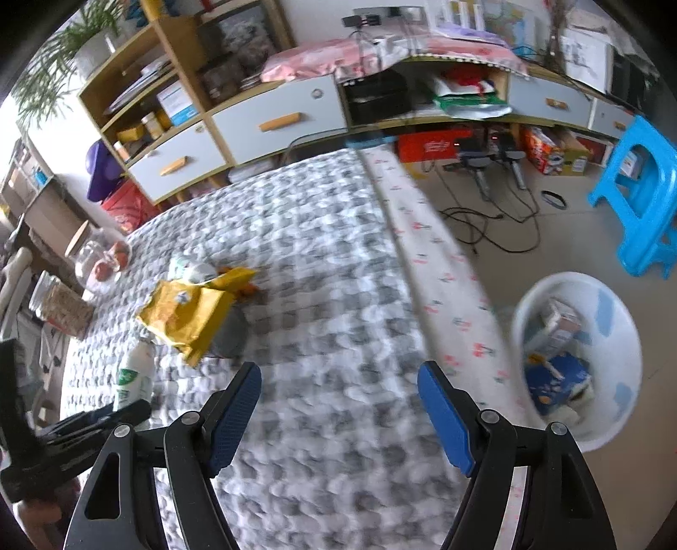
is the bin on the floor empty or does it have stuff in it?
it has some rubbish in it.
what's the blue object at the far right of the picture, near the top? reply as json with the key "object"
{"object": "plastic stool"}
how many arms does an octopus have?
eight arms
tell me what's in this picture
a gripper reaches over a table with a grey and white patterned cloth holding a yellow packet, jars and a bottle, in a cluttered room with cabinets along the wall and a bin on the floor.
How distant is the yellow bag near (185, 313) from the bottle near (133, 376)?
3.2 inches
